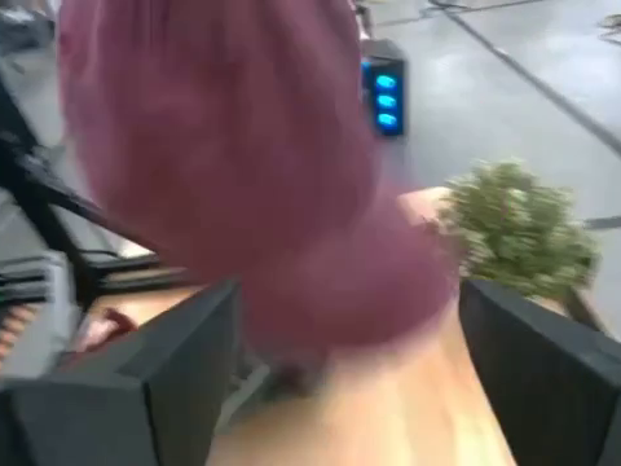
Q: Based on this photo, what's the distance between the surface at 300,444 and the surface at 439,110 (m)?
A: Roughly 2.794 metres.
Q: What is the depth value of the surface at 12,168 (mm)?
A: The surface at 12,168 sits about 559 millimetres away.
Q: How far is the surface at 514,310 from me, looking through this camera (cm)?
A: 8.4 centimetres or so.
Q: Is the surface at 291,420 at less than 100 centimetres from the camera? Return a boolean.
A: True
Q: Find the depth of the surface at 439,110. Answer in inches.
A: Its depth is about 113.8 inches.
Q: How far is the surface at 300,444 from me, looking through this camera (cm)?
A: 48.0 centimetres or so.
